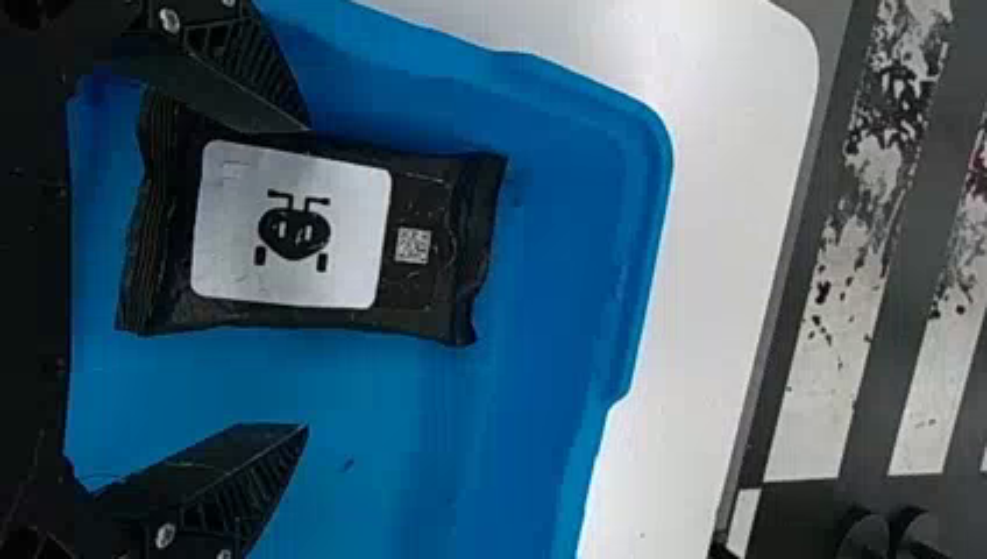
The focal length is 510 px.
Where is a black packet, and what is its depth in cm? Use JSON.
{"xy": [443, 187], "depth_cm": 21.3}
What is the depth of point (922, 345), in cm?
188.7
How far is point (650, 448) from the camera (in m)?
0.323
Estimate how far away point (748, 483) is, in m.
1.581
